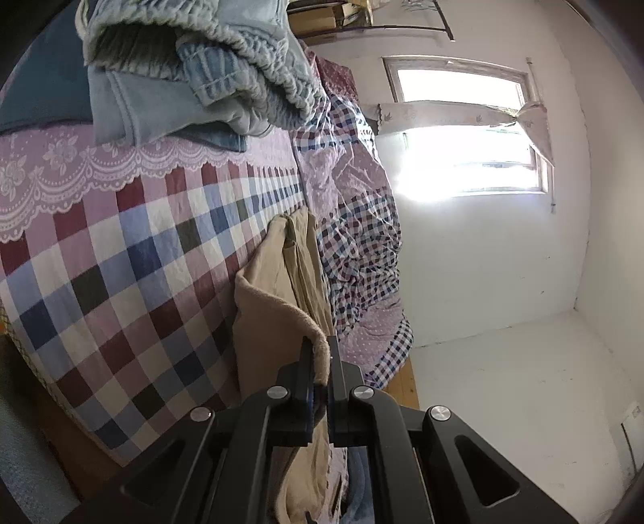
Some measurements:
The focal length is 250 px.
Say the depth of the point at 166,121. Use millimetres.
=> roughly 105mm
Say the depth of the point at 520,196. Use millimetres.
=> roughly 1227mm
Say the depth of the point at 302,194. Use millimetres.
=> roughly 679mm
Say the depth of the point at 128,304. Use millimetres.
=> roughly 137mm
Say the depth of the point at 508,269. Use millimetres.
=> roughly 1464mm
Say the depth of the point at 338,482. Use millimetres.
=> roughly 597mm
